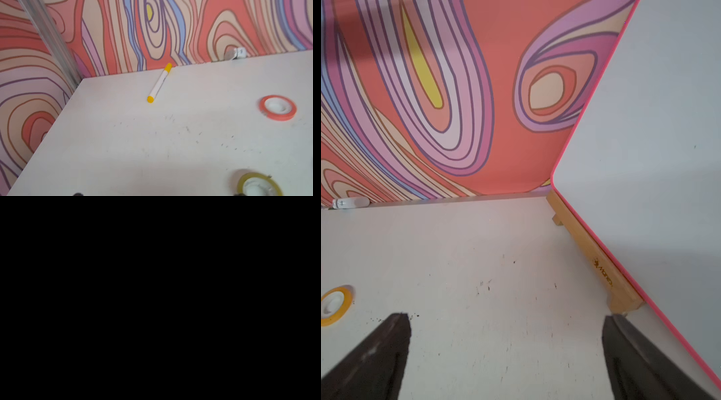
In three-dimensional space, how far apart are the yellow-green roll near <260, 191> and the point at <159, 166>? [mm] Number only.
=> 137
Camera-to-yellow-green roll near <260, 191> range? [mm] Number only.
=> 200
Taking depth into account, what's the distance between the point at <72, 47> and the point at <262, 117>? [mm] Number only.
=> 508
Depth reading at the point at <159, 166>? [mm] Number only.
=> 252
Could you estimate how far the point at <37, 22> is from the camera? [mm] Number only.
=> 424
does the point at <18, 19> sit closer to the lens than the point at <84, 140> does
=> Nope
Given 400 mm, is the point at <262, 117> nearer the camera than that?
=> Yep
